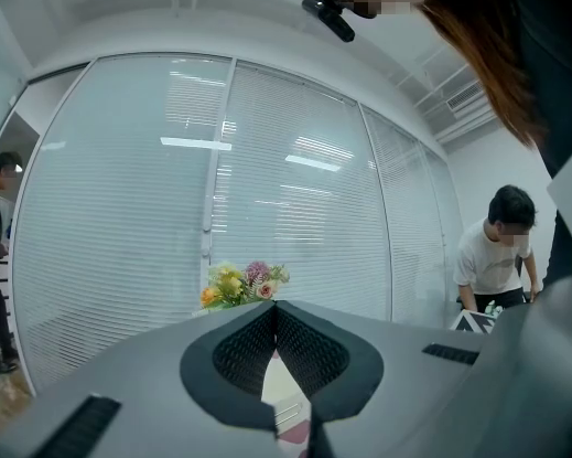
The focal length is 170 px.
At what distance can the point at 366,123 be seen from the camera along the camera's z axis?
44.70 inches

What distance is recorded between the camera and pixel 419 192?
130.0 cm

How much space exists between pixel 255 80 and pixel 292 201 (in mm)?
841

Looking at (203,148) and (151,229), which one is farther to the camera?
(203,148)

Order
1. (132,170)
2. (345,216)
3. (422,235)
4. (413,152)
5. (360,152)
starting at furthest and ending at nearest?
(413,152) → (422,235) → (360,152) → (345,216) → (132,170)

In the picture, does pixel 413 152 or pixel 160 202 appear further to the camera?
pixel 413 152

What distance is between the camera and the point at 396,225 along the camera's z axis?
1.068m

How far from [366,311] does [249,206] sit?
862mm

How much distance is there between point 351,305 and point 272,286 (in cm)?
61.0

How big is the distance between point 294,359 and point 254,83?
123.9 centimetres

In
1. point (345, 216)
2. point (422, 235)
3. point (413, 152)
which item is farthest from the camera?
point (413, 152)

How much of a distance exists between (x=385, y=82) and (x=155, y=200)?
2.782 meters

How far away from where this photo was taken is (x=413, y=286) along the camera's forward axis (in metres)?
1.081

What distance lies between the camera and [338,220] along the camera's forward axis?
2.867 ft

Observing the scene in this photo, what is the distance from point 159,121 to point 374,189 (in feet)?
4.243

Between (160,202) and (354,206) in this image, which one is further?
(354,206)

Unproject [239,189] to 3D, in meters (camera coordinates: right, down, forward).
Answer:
(-0.201, -0.174, 0.694)

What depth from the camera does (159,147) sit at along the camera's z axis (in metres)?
0.570

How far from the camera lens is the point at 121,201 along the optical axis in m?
0.489

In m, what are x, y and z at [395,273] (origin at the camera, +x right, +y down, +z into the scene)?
(0.727, 0.296, 1.001)

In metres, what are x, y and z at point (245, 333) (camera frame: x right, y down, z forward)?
(-0.020, 0.053, 0.075)

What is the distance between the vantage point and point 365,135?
3.632 ft

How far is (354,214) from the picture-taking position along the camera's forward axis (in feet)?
3.028
